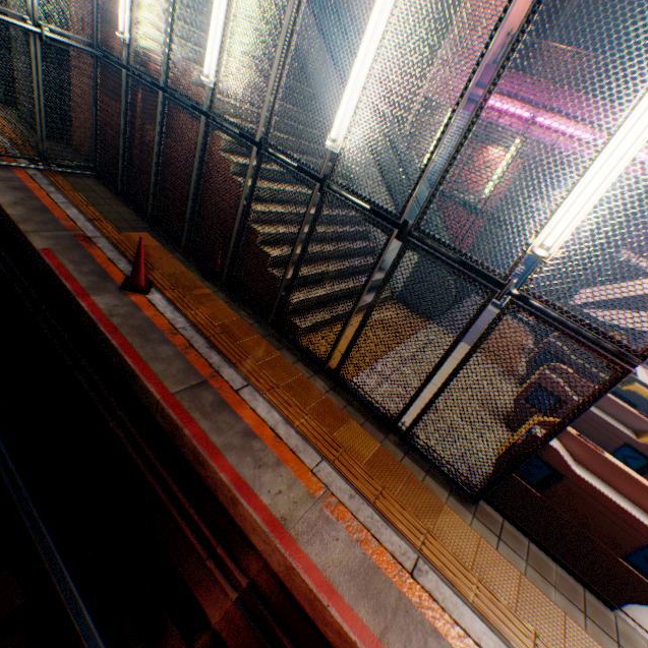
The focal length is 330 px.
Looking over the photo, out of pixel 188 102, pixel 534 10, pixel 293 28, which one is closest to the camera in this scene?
pixel 534 10

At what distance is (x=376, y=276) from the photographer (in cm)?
803

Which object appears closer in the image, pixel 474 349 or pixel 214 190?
pixel 474 349

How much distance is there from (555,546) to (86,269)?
747 cm

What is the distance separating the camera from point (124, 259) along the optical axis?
561cm

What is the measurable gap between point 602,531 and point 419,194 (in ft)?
34.1

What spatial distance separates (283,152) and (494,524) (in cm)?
562

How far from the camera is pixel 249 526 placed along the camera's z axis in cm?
320

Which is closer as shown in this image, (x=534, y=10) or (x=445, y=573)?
(x=534, y=10)

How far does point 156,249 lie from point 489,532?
6.95 m

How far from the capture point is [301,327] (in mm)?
5493

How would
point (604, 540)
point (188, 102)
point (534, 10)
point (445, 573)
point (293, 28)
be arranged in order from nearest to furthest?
point (534, 10), point (445, 573), point (604, 540), point (293, 28), point (188, 102)

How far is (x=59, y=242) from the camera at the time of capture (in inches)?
210

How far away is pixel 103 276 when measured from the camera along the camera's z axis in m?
5.08

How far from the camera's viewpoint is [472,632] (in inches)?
118

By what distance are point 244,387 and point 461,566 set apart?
318 cm

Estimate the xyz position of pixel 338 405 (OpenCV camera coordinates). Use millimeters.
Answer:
(204, 1178, 4717)

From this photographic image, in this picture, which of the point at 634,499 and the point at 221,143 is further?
the point at 221,143

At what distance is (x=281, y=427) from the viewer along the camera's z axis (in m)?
4.03

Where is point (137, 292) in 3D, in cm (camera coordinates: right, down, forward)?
(-288, -49, 504)

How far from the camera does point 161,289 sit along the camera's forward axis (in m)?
5.31

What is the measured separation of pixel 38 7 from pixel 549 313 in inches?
382

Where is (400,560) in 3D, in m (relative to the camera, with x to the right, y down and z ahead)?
(0.77, 2.38, 3.28)
